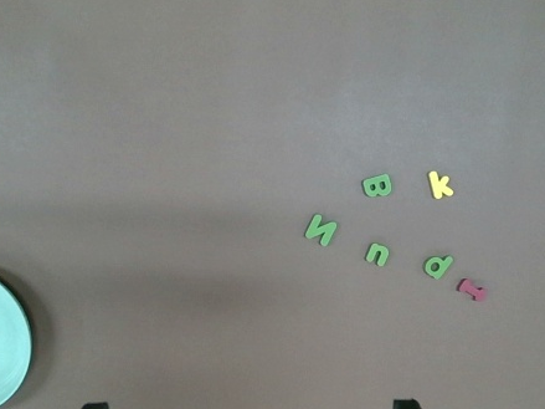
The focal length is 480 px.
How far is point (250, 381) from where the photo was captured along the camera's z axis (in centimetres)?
60.4

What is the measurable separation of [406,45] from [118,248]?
424 millimetres

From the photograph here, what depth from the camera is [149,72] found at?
23.01 inches

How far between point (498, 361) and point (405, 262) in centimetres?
17.4

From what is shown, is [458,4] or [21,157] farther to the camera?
[21,157]

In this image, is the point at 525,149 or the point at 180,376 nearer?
the point at 525,149

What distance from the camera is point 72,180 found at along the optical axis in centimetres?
60.0

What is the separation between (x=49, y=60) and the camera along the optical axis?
591 millimetres

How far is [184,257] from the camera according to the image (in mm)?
598

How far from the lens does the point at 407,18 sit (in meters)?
0.562

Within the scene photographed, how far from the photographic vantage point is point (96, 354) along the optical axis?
2.014 ft

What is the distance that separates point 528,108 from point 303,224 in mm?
297

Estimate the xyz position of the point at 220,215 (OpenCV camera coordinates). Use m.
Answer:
(-0.064, 0.015, 0.592)

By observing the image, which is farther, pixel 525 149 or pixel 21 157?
pixel 21 157

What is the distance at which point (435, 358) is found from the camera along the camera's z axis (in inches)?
23.16

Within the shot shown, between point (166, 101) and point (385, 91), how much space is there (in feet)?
0.852

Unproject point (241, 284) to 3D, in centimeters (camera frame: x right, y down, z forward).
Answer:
(-3.8, 10.0, 59.6)

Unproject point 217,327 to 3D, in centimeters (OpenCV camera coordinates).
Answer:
(-6.9, 15.6, 60.2)

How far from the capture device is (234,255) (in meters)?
0.594

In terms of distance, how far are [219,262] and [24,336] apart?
263mm

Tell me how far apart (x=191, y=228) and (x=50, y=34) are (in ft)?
0.935
